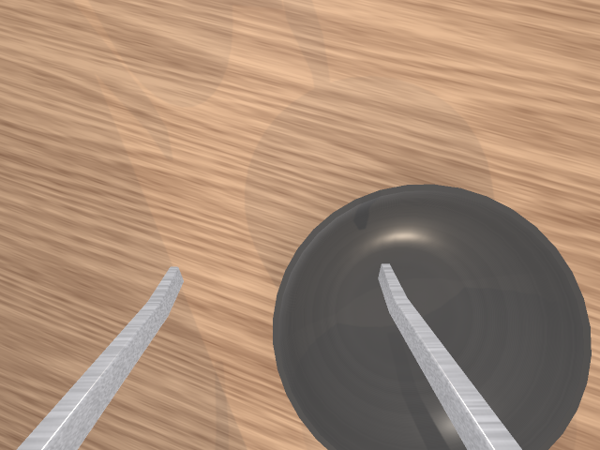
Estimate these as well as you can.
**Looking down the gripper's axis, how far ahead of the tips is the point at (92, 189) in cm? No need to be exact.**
7 cm

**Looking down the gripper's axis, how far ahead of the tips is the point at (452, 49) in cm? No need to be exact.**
10 cm

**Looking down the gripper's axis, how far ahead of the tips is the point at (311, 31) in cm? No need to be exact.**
12 cm

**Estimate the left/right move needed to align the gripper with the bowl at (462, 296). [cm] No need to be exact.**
right 10 cm

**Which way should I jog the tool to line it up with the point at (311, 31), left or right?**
right

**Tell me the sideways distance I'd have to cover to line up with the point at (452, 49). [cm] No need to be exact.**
right 10 cm

